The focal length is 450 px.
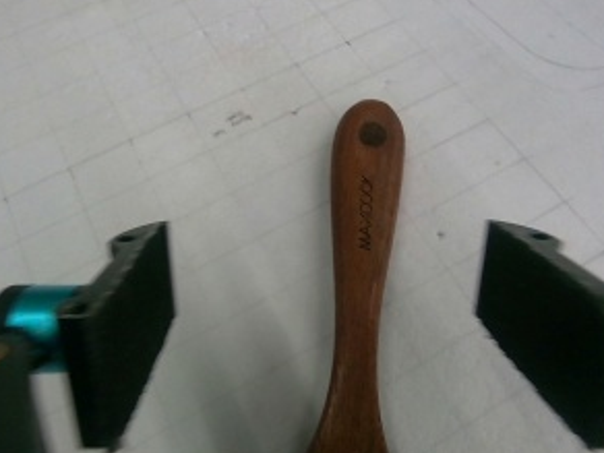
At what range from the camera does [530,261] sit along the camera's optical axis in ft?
0.271

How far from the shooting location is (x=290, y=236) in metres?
0.148

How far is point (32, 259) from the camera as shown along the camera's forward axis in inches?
5.71

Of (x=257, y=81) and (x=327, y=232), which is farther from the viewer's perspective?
(x=257, y=81)

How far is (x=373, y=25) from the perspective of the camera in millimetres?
187

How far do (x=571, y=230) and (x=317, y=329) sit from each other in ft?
0.289

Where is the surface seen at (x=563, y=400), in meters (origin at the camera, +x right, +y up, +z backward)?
(0.043, -0.028, -0.075)

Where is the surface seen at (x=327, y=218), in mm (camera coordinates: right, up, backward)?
(8, 3, -150)

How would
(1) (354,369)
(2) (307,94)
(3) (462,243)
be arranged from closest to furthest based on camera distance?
1. (1) (354,369)
2. (3) (462,243)
3. (2) (307,94)

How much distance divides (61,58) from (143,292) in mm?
148

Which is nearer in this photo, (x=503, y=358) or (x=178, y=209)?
(x=503, y=358)

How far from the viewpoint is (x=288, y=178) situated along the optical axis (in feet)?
0.515

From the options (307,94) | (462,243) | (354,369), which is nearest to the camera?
(354,369)

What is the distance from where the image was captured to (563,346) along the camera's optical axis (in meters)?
0.074

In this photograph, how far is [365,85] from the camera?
17.4 centimetres

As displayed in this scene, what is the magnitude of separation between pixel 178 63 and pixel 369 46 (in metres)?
0.077

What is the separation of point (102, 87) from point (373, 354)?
5.65 inches

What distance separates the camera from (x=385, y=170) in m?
0.141

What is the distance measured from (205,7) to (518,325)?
0.580 feet

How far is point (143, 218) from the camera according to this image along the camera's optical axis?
0.151 metres

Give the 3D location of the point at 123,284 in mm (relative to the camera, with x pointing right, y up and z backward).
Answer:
(-29, -10, -72)

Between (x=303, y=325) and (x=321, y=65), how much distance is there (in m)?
0.103

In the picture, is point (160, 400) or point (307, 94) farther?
point (307, 94)
